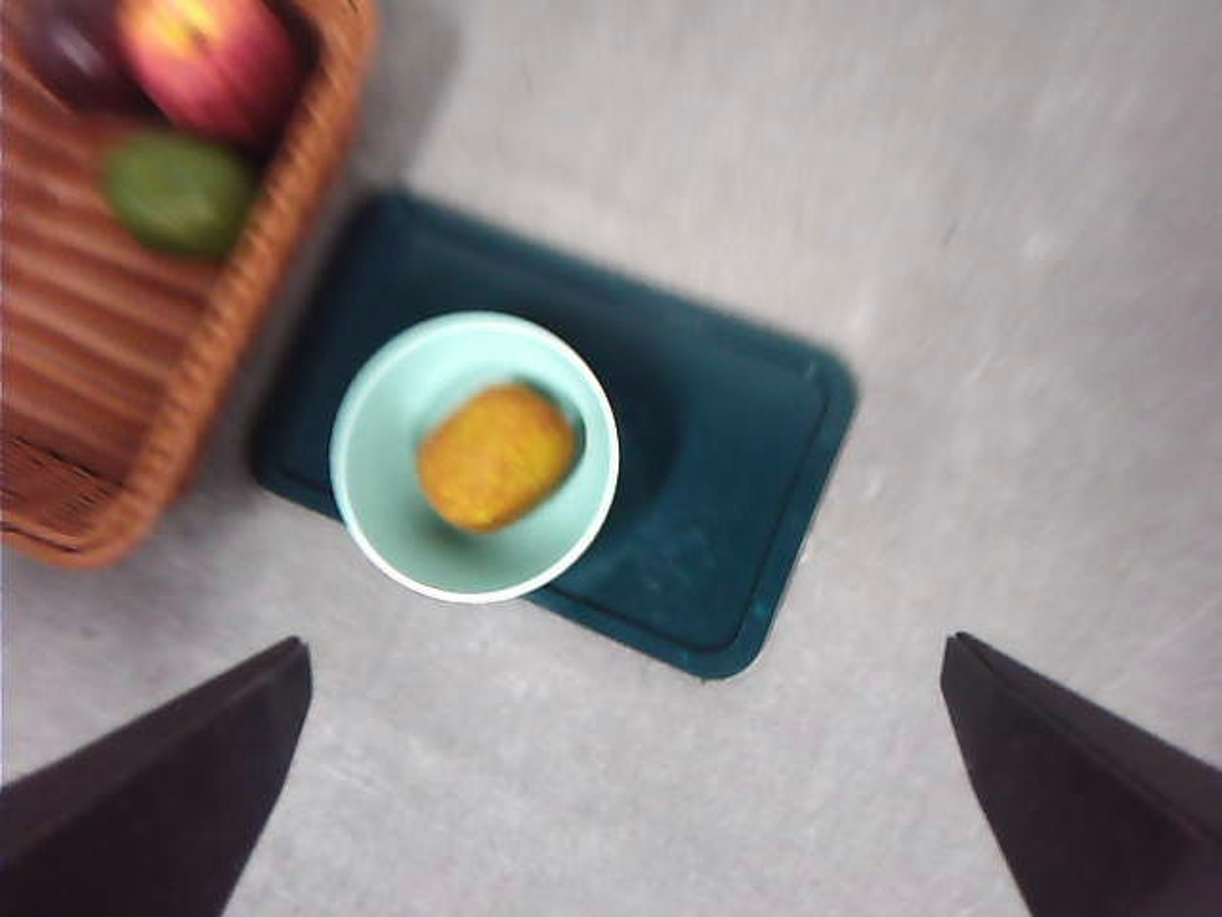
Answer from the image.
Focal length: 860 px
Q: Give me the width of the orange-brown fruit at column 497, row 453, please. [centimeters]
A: 7.0
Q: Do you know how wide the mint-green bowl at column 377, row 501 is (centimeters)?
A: 12.2
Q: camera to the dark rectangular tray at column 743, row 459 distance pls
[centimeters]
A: 40.5
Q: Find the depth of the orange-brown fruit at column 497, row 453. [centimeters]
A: 37.0
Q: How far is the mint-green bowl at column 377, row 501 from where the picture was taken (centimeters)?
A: 37.5
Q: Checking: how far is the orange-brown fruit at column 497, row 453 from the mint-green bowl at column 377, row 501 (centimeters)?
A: 5.7
